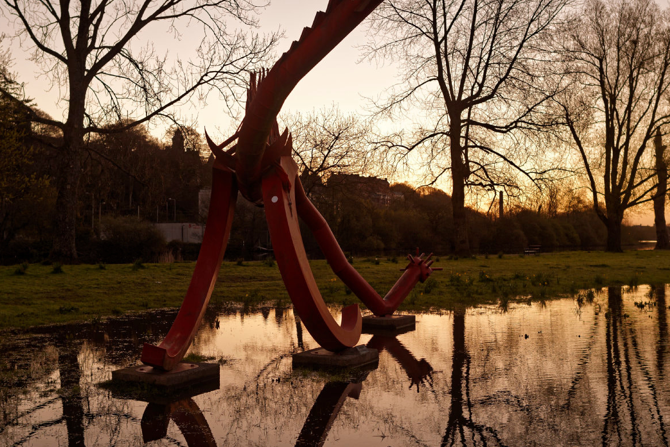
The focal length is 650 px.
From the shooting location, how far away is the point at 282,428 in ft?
18.1

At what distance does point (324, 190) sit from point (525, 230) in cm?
3358

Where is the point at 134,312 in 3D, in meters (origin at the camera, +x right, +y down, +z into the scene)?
(-4.02, 1.78, 12.94)

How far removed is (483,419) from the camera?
226 inches

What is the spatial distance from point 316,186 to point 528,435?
26.0m

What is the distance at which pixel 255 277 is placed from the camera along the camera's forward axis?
838 inches

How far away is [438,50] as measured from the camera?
3027 centimetres

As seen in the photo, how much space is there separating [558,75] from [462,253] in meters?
8.89

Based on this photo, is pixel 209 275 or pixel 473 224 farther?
pixel 473 224

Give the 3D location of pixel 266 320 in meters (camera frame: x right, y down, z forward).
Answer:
(-1.30, 1.83, 12.27)

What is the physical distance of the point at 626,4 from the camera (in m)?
37.7

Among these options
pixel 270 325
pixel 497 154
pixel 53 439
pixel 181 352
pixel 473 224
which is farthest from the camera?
pixel 473 224

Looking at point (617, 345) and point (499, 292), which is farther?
point (499, 292)

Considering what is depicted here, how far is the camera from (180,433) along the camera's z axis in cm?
532

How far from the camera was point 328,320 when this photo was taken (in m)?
7.62

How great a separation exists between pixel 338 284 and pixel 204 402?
1263 centimetres

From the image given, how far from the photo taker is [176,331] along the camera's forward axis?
23.0 feet

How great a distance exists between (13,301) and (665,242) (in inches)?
1673

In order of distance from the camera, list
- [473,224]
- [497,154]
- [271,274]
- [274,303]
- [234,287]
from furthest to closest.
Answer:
[473,224] > [497,154] > [271,274] > [234,287] > [274,303]

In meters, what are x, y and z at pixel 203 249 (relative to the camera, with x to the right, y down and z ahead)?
(-1.50, 0.30, 7.38)

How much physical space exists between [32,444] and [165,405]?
4.80 ft

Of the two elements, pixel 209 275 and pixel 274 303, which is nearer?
pixel 209 275

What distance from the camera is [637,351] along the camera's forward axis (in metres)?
9.00
